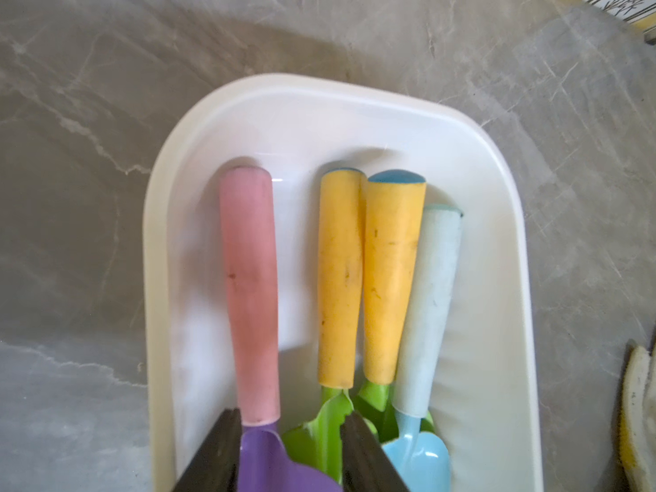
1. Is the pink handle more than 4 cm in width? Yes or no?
no
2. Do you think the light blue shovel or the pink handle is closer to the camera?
pink handle
